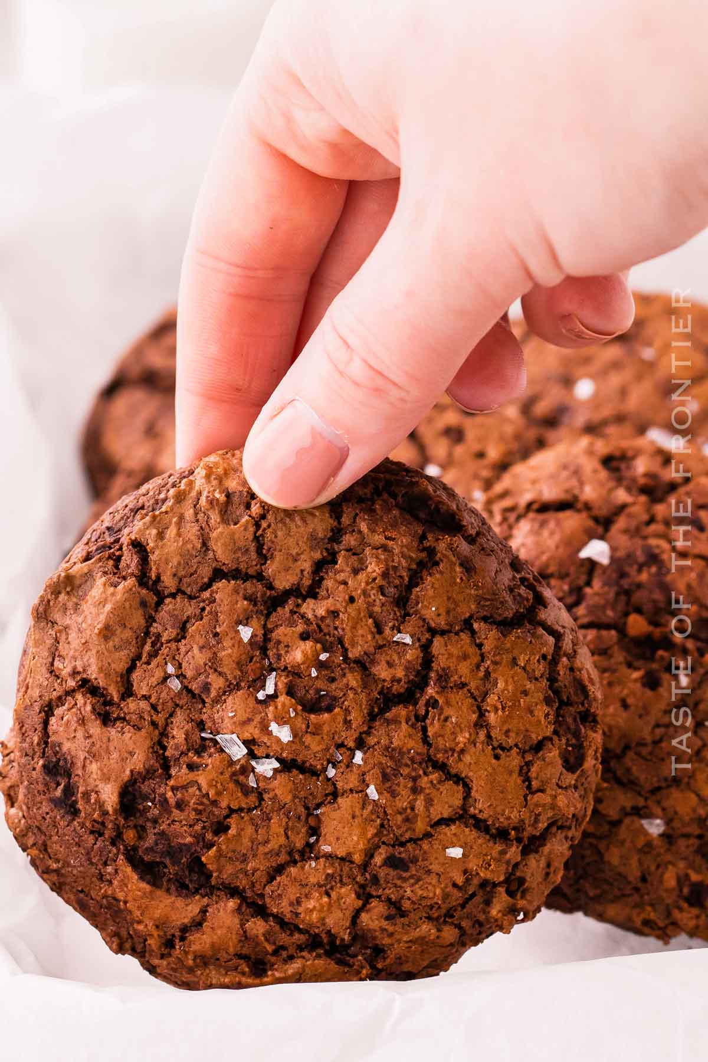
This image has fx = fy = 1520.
how far away is the chocolate brownie cookie at (135, 416) from pixel (337, 652)
Give it in cm. Roughly is fine. Digits only.
12
Can you tell how far pixel (487, 702) is from the camera, in cm? Roughly is fine. Digits only.
17
Is the chocolate brownie cookie at (135, 416) or is pixel (200, 510) the farther one from the camera?
chocolate brownie cookie at (135, 416)
What's the depth to pixel (351, 682), in cm? Roughly is fine. Digits only.
17
